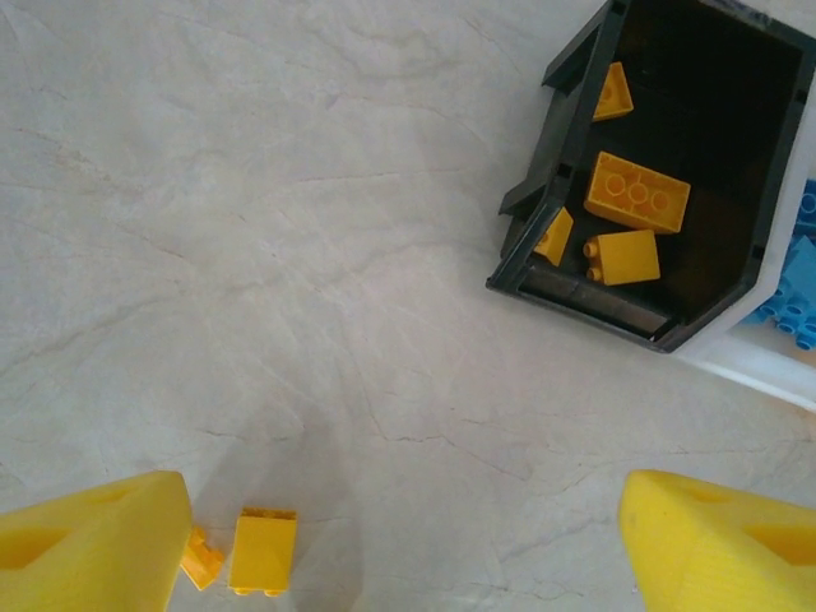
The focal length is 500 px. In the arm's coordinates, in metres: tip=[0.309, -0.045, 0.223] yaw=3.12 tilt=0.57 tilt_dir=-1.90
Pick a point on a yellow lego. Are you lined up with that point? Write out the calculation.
Yellow lego: at (630, 194)
Going straight down, the gripper lands at: (337, 396)
Error right in the image ≈ 0.177 m
Error up in the image ≈ 0.121 m
Image right, in the arm's axes = (cos(yaw), sin(yaw)) = (cos(3.12), sin(3.12)) = (-1.000, 0.022)
Image up, in the arm's axes = (-sin(yaw), cos(yaw)) = (-0.022, -1.000)
Move = error right · image right + error up · image up = 0.177 · (-1.000, 0.022) + 0.121 · (-0.022, -1.000) = (-0.180, -0.117) m
Goal = tip + move = (0.309, -0.045) + (-0.180, -0.117) = (0.129, -0.162) m
Distance to move = √((-0.180)² + (-0.117)²) = 0.215 m
Lined up (within 0.02 m)? 0.215 ≥ 0.02, so no
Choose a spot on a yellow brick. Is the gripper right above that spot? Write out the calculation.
Yellow brick: at (264, 532)
Going straight down, the gripper lands at: (337, 396)
Error right in the image ≈ -0.039 m
Error up in the image ≈ -0.071 m
Image right, in the arm's axes = (cos(yaw), sin(yaw)) = (cos(3.12), sin(3.12)) = (-1.000, 0.022)
Image up, in the arm's axes = (-sin(yaw), cos(yaw)) = (-0.022, -1.000)
Move = error right · image right + error up · image up = -0.039 · (-1.000, 0.022) + (-0.071) · (-0.022, -1.000) = (0.041, 0.070) m
Goal = tip + move = (0.309, -0.045) + (0.041, 0.070) = (0.350, 0.025) m
Distance to move = √(0.041² + 0.070²) = 0.081 m
Lined up (within 0.02 m)? 0.081 ≥ 0.02, so no
